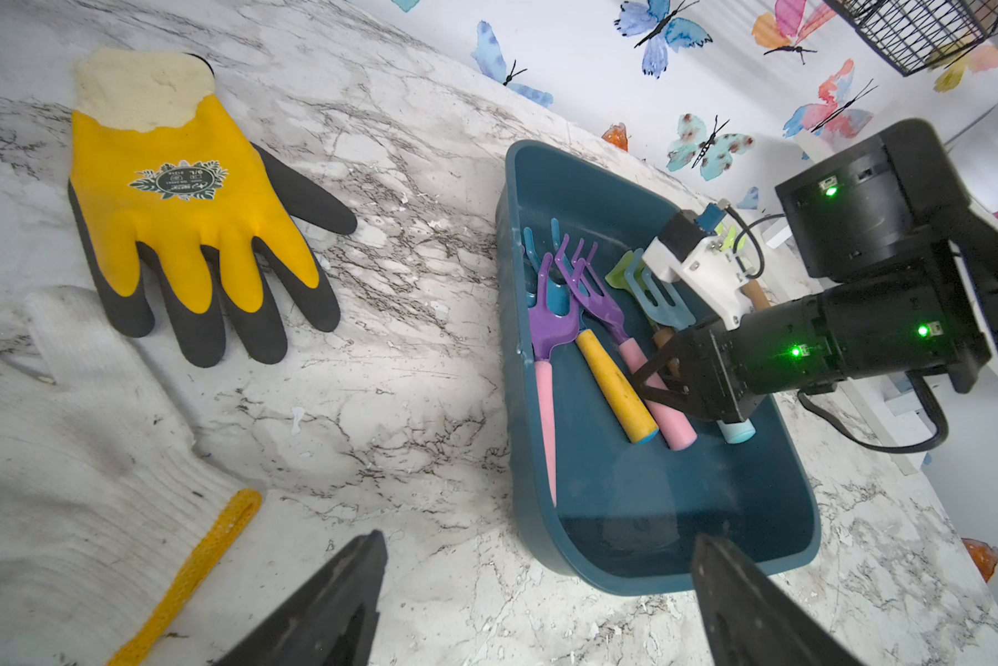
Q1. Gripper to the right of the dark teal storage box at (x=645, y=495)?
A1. No

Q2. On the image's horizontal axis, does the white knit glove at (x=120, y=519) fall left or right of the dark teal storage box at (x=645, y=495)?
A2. Left

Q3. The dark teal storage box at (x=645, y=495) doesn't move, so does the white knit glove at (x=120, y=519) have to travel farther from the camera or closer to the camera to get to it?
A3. Farther

